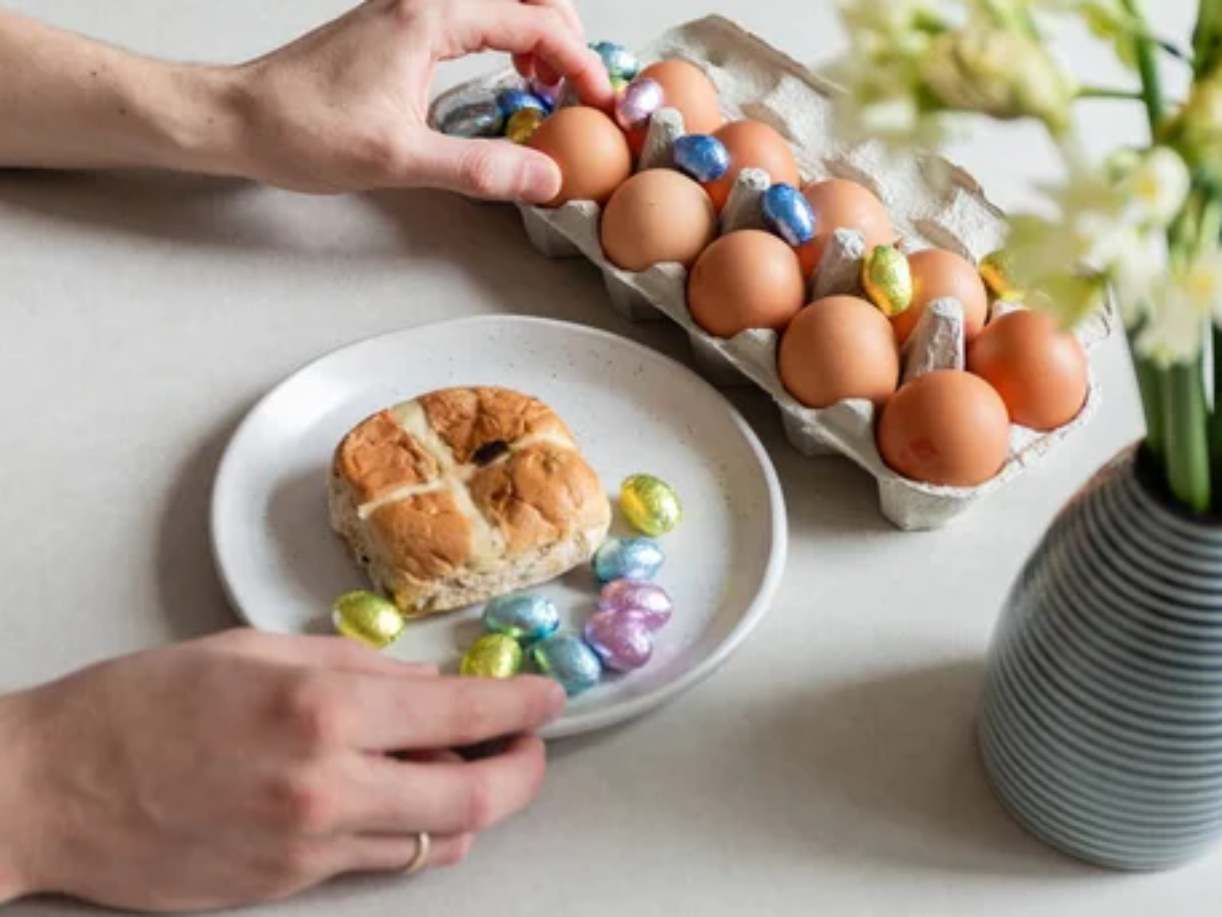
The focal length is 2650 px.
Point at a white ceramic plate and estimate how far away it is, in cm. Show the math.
Position in the image: (602, 423)
Edges: (223, 461), (784, 519)
Apparent size = √((784 − 223)² + (519 − 461)²) = 564 px
Actual size ≈ 20.8 cm
Depth = focal length × actual size / apparent size = 2650 × 20.8 / 564 = 97.7 cm
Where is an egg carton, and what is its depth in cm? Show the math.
Position in the image: (816, 156)
Edges: (506, 70), (1036, 461)
Apparent size = √((1036 − 506)² + (461 − 70)²) = 659 px
Actual size ≈ 26.5 cm
Depth = focal length × actual size / apparent size = 2650 × 26.5 / 659 = 106.6 cm
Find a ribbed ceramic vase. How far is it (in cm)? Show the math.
Position in the image: (1145, 672)
Edges: (1081, 854), (1199, 522)
Apparent size = √((1199 − 1081)² + (854 − 522)²) = 352 px
Actual size ≈ 10.7 cm
Depth = focal length × actual size / apparent size = 2650 × 10.7 / 352 = 80.6 cm
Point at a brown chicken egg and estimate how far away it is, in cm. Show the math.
Position in the image: (838, 354)
Edges: (776, 359), (897, 346)
Apparent size = √((897 − 776)² + (359 − 346)²) = 122 px
Actual size ≈ 4.4 cm
Depth = focal length × actual size / apparent size = 2650 × 4.4 / 122 = 95.6 cm
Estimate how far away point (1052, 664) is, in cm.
81.6
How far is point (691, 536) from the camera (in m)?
0.959
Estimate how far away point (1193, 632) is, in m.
0.785
